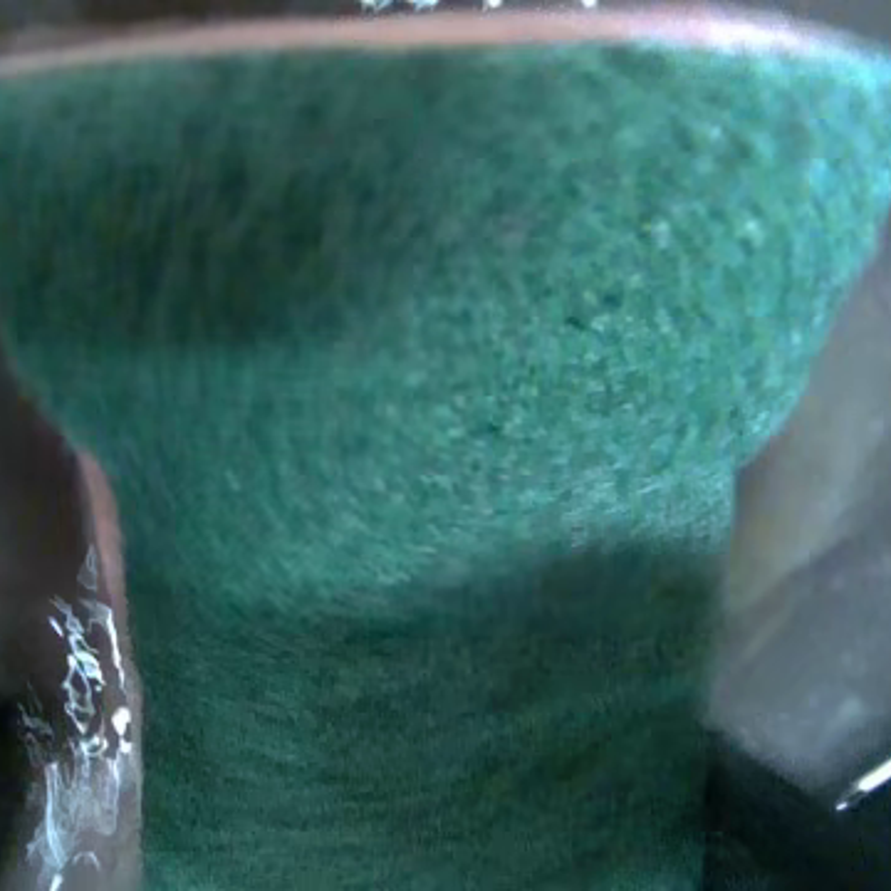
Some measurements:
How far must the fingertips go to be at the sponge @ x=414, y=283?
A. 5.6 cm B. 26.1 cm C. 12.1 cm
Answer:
A. 5.6 cm
